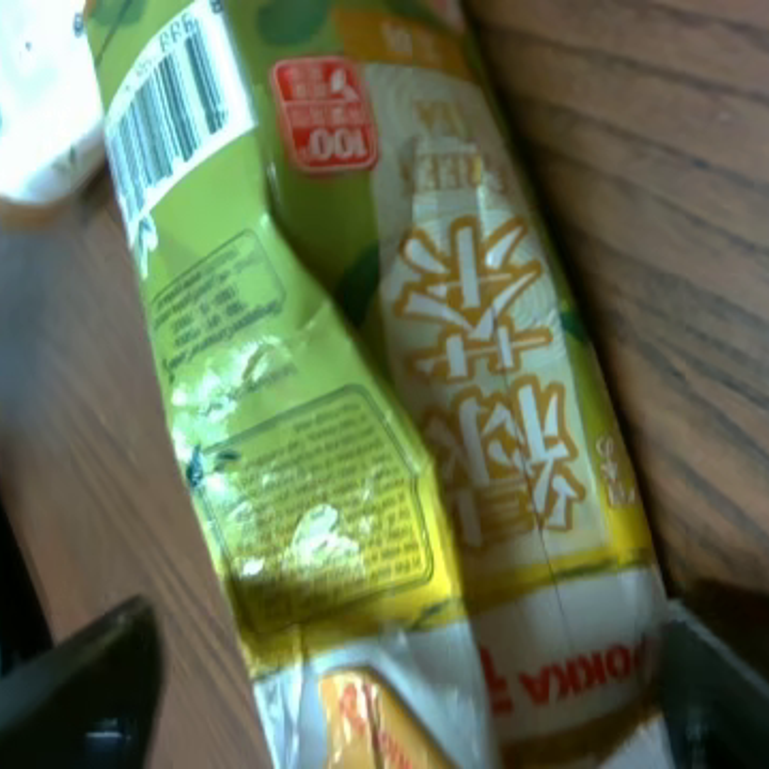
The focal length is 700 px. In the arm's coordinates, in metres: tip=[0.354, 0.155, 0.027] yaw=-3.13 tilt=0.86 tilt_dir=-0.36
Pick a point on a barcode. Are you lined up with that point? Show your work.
Barcode: at (171, 118)
Spot straight below the gripper: (404, 635)
Error right in the picture ≈ -0.031 m
Error up in the picture ≈ 0.070 m
Picture right, in the arm's axes = (cos(yaw), sin(yaw)) = (cos(-3.13), sin(-3.13)) = (-1.000, -0.012)
Picture up, in the arm's axes = (-sin(yaw), cos(yaw)) = (0.012, -1.000)
Move = error right × picture right + error up × picture up = -0.031 × (-1.000, -0.012) + 0.070 × (0.012, -1.000) = (0.032, -0.070) m
Target = tip + move = (0.354, 0.155) + (0.032, -0.070) = (0.386, 0.085) m
Distance to move = √(0.032² + (-0.070)²) = 0.077 m
Lined up (within 0.02 m)? 0.077 ≥ 0.02, so no
